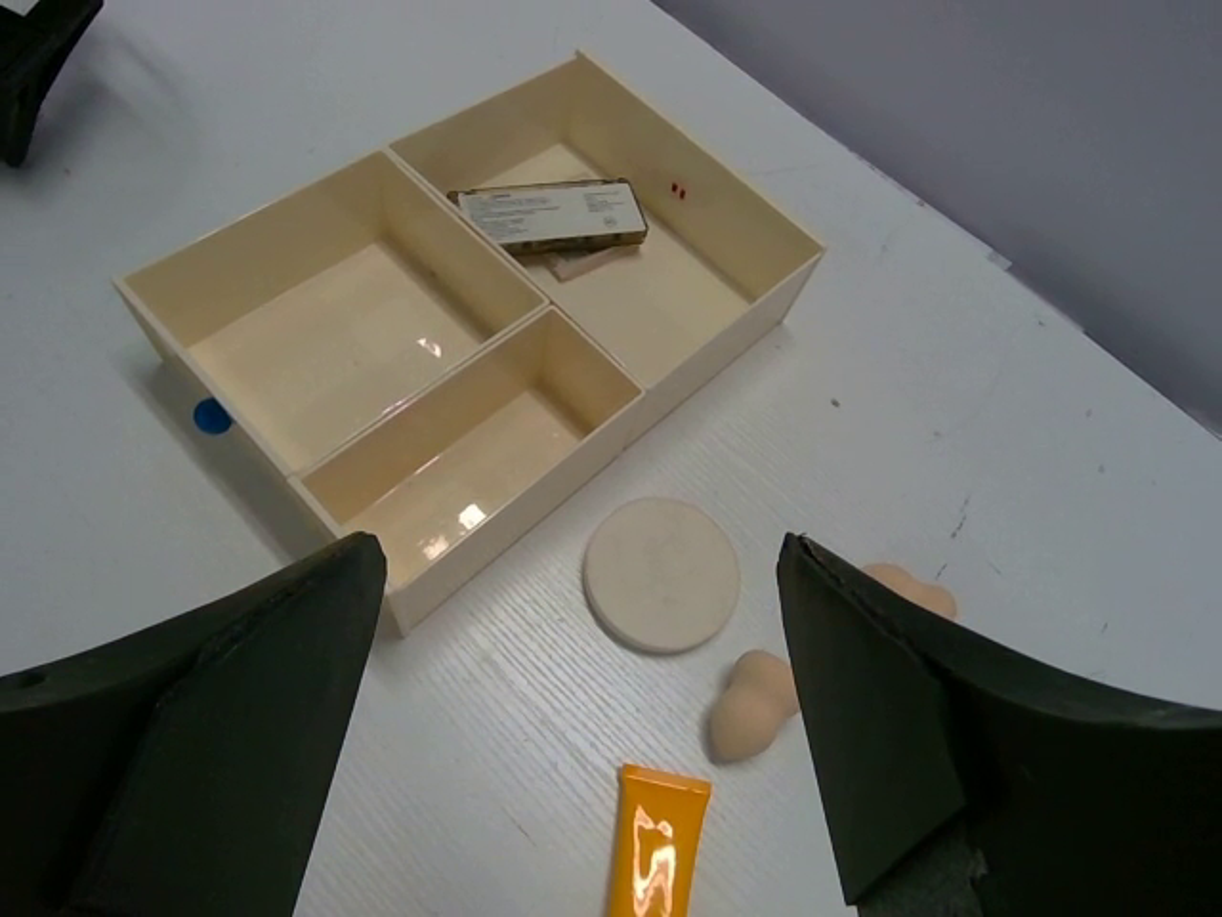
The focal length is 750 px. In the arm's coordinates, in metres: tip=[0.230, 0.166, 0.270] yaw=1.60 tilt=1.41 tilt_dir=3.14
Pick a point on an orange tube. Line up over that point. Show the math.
Orange tube: pixel (663, 807)
Where the gripper would land: (512, 755)
Gap right in the picture ≈ 0.074 m
Gap up in the picture ≈ -0.023 m
Picture right, in the arm's axes = (cos(yaw), sin(yaw)) = (cos(1.60), sin(1.60)) = (-0.029, 1.000)
Picture up, in the arm's axes = (-sin(yaw), cos(yaw)) = (-1.000, -0.029)
Move = gap right × picture right + gap up × picture up = 0.074 × (-0.029, 1.000) + (-0.023) × (-1.000, -0.029) = (0.021, 0.075) m
Target = tip + move = (0.230, 0.166) + (0.021, 0.075) = (0.251, 0.241) m
Distance to move = √(0.021² + 0.075²) = 0.078 m
Already lined up (within 0.02 m)? 0.078 ≥ 0.02, so no
